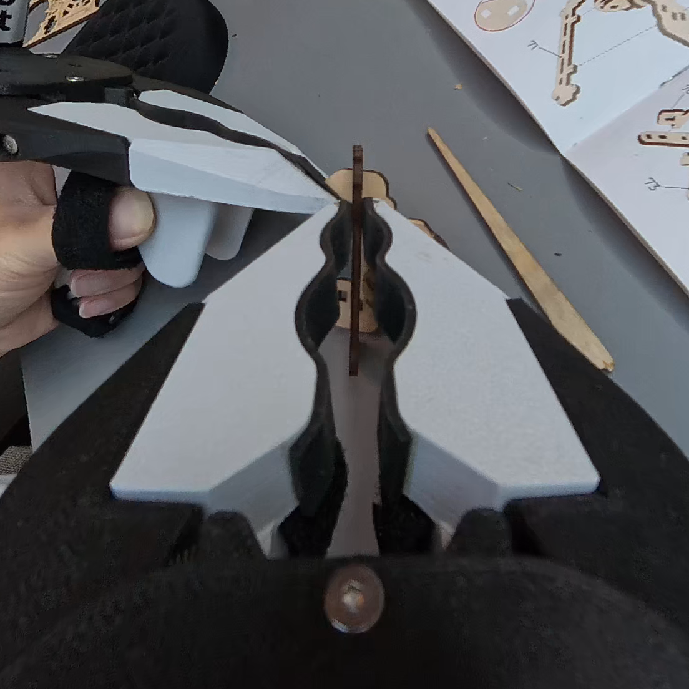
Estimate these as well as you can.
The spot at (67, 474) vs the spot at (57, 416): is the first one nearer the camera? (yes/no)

yes

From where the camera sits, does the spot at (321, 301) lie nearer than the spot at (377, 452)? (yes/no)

yes

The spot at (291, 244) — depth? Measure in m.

0.110 m

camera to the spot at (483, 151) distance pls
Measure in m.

0.169 m

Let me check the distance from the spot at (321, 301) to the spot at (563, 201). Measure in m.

0.098 m

